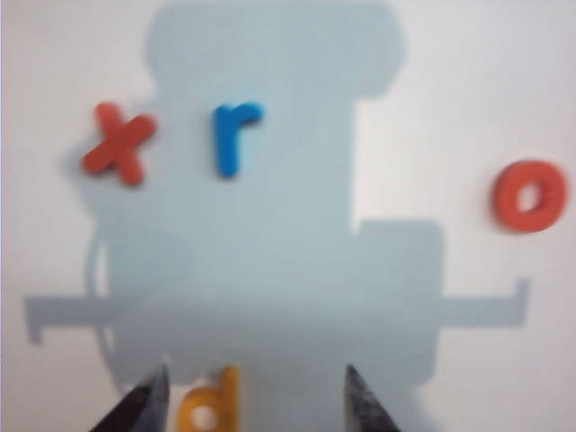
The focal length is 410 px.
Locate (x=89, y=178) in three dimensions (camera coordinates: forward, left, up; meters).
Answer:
(0.142, 0.070, 0.012)

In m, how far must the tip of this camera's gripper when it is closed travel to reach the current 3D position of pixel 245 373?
0.064

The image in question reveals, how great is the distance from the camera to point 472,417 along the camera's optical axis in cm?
16.0

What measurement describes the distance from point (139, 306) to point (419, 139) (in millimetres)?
117

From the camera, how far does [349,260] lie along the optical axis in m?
0.149

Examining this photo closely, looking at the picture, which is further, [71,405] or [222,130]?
[71,405]

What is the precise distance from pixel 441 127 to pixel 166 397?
117 millimetres

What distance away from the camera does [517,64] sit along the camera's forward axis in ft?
0.451

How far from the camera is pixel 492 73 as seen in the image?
0.138 metres

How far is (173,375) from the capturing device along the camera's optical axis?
6.11 inches

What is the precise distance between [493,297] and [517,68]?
3.18 inches

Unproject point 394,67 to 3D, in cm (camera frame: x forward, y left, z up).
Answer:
(13.7, -3.4, 4.9)

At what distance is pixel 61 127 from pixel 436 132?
0.127 metres

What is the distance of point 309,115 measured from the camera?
0.458 ft

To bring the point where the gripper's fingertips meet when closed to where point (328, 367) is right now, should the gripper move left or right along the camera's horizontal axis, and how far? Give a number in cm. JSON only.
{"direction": "right", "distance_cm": 2.2}

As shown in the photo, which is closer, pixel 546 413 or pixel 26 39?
pixel 26 39

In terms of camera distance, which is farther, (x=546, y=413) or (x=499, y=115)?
(x=546, y=413)

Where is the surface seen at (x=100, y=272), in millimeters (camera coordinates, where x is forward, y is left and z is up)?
(148, 69, -21)

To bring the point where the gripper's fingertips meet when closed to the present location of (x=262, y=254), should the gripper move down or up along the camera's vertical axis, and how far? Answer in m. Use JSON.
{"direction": "up", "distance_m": 0.023}

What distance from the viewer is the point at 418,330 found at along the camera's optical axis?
6.05 inches

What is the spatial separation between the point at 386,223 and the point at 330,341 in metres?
0.049

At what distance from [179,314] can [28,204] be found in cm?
6.5

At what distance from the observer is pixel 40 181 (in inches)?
5.59

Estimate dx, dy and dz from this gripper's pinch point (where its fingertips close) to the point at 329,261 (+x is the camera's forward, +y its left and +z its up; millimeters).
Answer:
(53, -22, 20)

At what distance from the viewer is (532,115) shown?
14.1 cm
